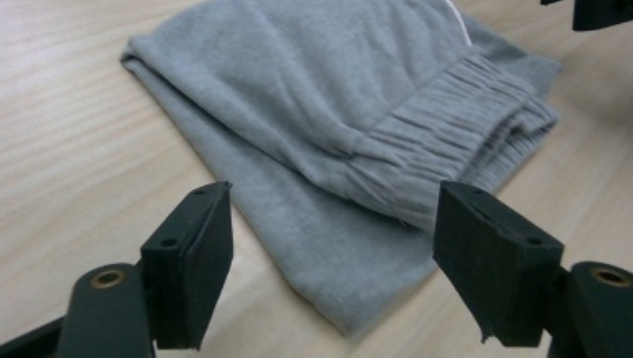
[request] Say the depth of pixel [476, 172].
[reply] Roughly 18.1 centimeters.
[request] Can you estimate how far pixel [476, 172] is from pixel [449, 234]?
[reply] Roughly 10.1 centimeters.
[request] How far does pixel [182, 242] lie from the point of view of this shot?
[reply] Roughly 6.8 centimeters.
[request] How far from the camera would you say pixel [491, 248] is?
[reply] Roughly 7.7 centimeters.
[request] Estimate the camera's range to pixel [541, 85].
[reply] Roughly 24.2 centimeters.
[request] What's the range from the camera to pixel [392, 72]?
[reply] Roughly 19.6 centimeters.
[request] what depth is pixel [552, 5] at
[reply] Roughly 40.2 centimeters.
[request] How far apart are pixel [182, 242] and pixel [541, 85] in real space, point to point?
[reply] Roughly 26.1 centimeters.
